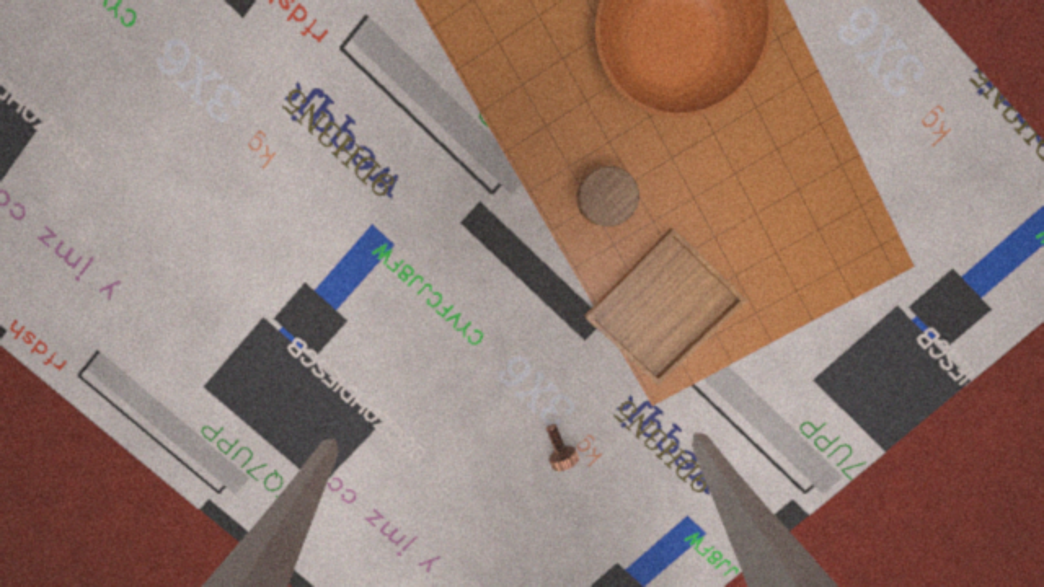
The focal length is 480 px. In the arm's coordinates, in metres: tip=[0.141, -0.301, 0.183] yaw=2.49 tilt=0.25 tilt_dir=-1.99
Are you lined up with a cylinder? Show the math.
Cylinder: pixel (607, 196)
Going straight down, the gripper lands at: (535, 284)
Offset right in the image ≈ 0.052 m
Offset up in the image ≈ 0.067 m
Image right, in the arm's axes = (cos(yaw), sin(yaw)) = (cos(2.49), sin(2.49)) = (-0.795, 0.606)
Image up, in the arm's axes = (-sin(yaw), cos(yaw)) = (-0.606, -0.795)
Move = offset right × image right + offset up × image up = 0.052 × (-0.795, 0.606) + 0.067 × (-0.606, -0.795) = (-0.082, -0.022) m
Goal = tip + move = (0.141, -0.301) + (-0.082, -0.022) = (0.059, -0.323) m
Distance to move = √((-0.082)² + (-0.022)²) = 0.085 m
Lined up (within 0.02 m)? 0.085 ≥ 0.02, so no
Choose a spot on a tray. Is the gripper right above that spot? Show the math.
Tray: pixel (666, 307)
Going straight down, the gripper lands at: (535, 284)
Offset right in the image ≈ 0.103 m
Offset up in the image ≈ -0.017 m
Image right, in the arm's axes = (cos(yaw), sin(yaw)) = (cos(2.49), sin(2.49)) = (-0.795, 0.606)
Image up, in the arm's axes = (-sin(yaw), cos(yaw)) = (-0.606, -0.795)
Move = offset right × image right + offset up × image up = 0.103 × (-0.795, 0.606) + (-0.017) × (-0.606, -0.795) = (-0.072, 0.076) m
Goal = tip + move = (0.141, -0.301) + (-0.072, 0.076) = (0.069, -0.225) m
Distance to move = √((-0.072)² + 0.076²) = 0.105 m
Lined up (within 0.02 m)? 0.105 ≥ 0.02, so no
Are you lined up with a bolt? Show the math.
Bolt: pixel (561, 450)
Going straight down, the gripper lands at: (535, 284)
Offset right in the image ≈ 0.021 m
Offset up in the image ≈ -0.132 m
Image right, in the arm's axes = (cos(yaw), sin(yaw)) = (cos(2.49), sin(2.49)) = (-0.795, 0.606)
Image up, in the arm's axes = (-sin(yaw), cos(yaw)) = (-0.606, -0.795)
Move = offset right × image right + offset up × image up = 0.021 × (-0.795, 0.606) + (-0.132) × (-0.606, -0.795) = (0.063, 0.118) m
Goal = tip + move = (0.141, -0.301) + (0.063, 0.118) = (0.204, -0.183) m
Distance to move = √(0.063² + 0.118²) = 0.134 m
Lined up (within 0.02 m)? 0.134 ≥ 0.02, so no
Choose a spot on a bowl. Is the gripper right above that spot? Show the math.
Bowl: pixel (682, 51)
Going straight down, the gripper lands at: (535, 284)
Offset right in the image ≈ 0.107 m
Offset up in the image ≈ 0.168 m
Image right, in the arm's axes = (cos(yaw), sin(yaw)) = (cos(2.49), sin(2.49)) = (-0.795, 0.606)
Image up, in the arm's axes = (-sin(yaw), cos(yaw)) = (-0.606, -0.795)
Move = offset right × image right + offset up × image up = 0.107 × (-0.795, 0.606) + 0.168 × (-0.606, -0.795) = (-0.187, -0.069) m
Goal = tip + move = (0.141, -0.301) + (-0.187, -0.069) = (-0.046, -0.370) m
Distance to move = √((-0.187)² + (-0.069)²) = 0.199 m
Lined up (within 0.02 m)? 0.199 ≥ 0.02, so no
